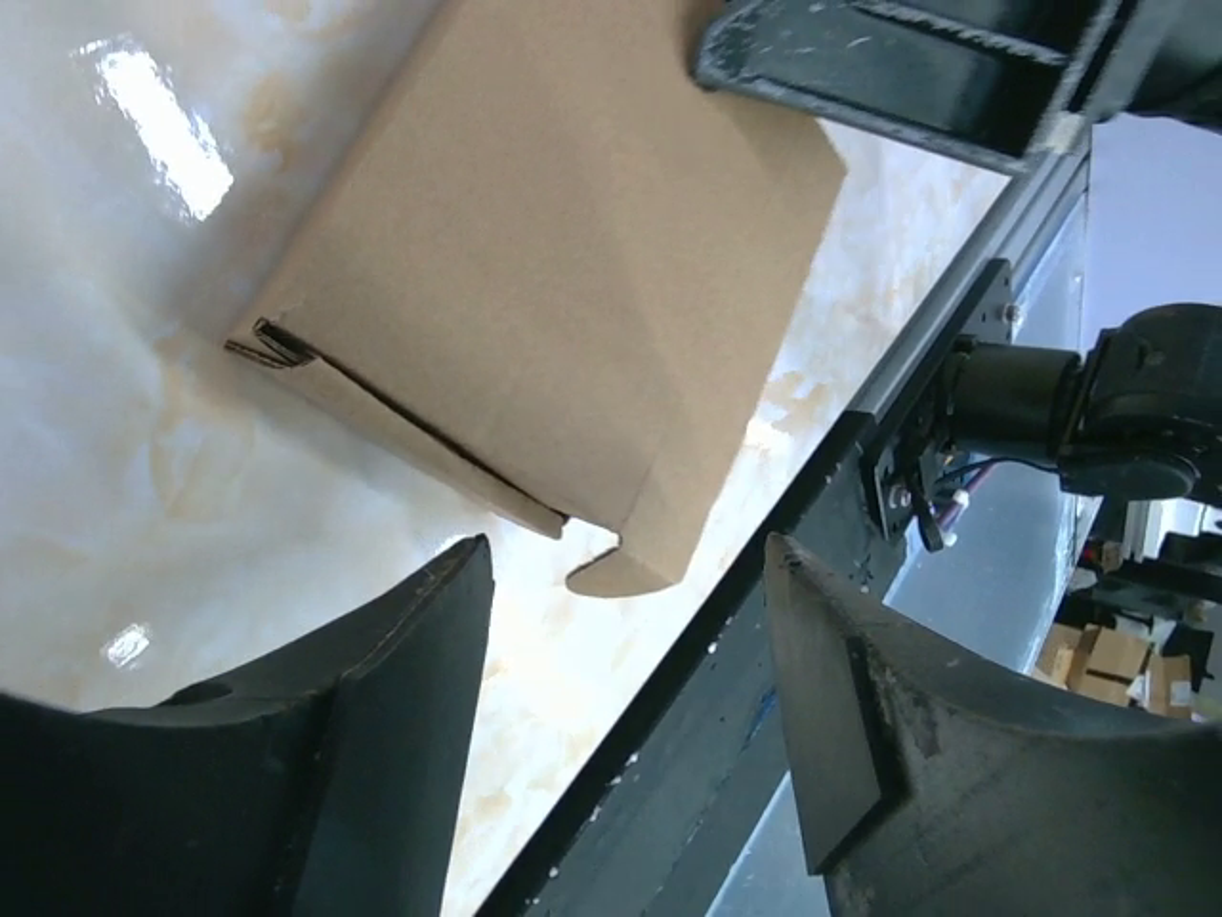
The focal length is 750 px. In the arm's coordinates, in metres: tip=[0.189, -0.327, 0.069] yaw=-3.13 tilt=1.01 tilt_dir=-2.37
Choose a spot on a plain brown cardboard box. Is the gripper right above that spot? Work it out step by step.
Plain brown cardboard box: at (537, 287)
Going straight down, the gripper lands at: (555, 533)
Gap right in the image ≈ -0.002 m
Gap up in the image ≈ 0.052 m
Image right, in the arm's axes = (cos(yaw), sin(yaw)) = (cos(-3.13), sin(-3.13)) = (-1.000, -0.012)
Image up, in the arm's axes = (-sin(yaw), cos(yaw)) = (0.012, -1.000)
Move = gap right * image right + gap up * image up = -0.002 * (-1.000, -0.012) + 0.052 * (0.012, -1.000) = (0.003, -0.052) m
Goal = tip + move = (0.189, -0.327) + (0.003, -0.052) = (0.192, -0.379) m
Distance to move = sqrt(0.003^2 + (-0.052)^2) = 0.052 m
Lined up (within 0.02 m)? 0.052 >= 0.02, so no
